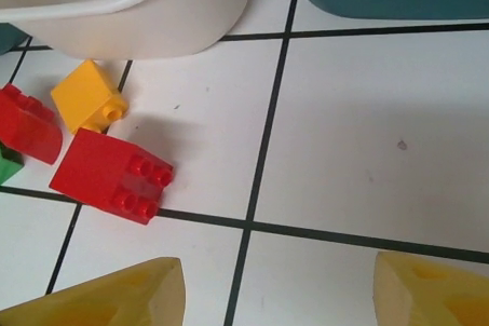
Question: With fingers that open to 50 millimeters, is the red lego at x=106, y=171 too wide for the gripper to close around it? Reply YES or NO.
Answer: NO.

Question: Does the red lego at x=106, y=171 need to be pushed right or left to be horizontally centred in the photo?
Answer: right

